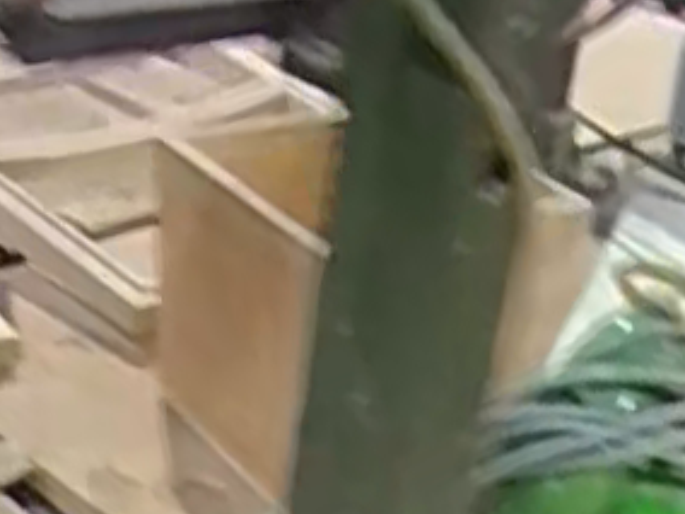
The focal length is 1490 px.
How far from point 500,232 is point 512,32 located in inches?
3.86

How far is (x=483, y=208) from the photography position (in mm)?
681

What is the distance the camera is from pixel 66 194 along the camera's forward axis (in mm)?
1607

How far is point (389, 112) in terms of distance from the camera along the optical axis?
2.194 feet

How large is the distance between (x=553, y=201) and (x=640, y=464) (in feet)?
0.960

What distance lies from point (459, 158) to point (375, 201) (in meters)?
0.043

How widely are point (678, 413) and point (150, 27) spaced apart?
387mm

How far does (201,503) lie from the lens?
1.109m

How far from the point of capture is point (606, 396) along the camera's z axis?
0.856 metres

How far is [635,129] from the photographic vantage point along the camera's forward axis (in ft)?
7.658

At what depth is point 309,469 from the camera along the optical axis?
76.2cm

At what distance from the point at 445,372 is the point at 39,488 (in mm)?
506

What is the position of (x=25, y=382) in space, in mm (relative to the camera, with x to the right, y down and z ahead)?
(-268, 106, 1250)

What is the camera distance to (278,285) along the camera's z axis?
1067 mm

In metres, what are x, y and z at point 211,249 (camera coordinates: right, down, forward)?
(-0.097, -0.005, 1.102)

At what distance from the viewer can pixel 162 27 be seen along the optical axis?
619 millimetres

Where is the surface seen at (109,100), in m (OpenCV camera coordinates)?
(-0.286, -0.193, 1.821)

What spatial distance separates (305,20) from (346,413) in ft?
0.651
